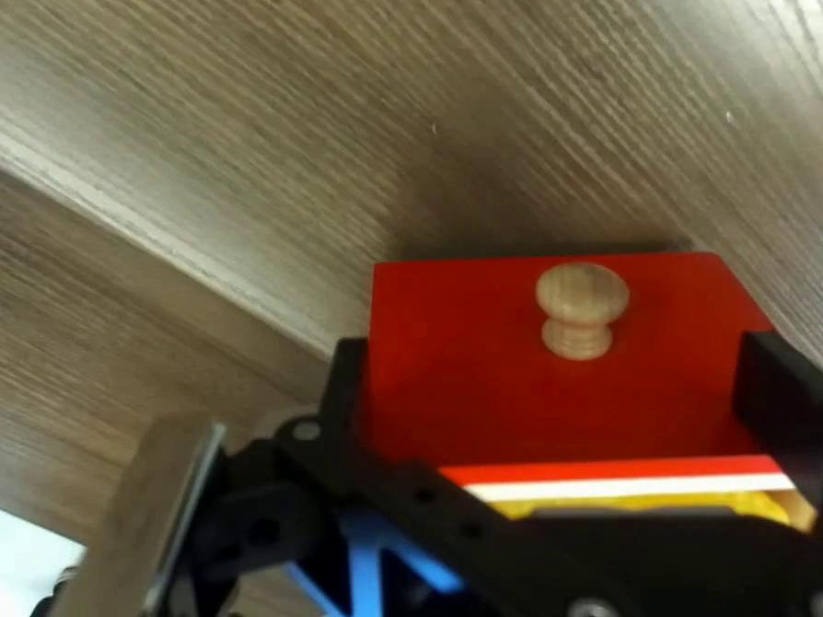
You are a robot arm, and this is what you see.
- the pale round wooden knob width: 2.0 centimeters
- the pale round wooden knob depth estimate: 18.0 centimeters
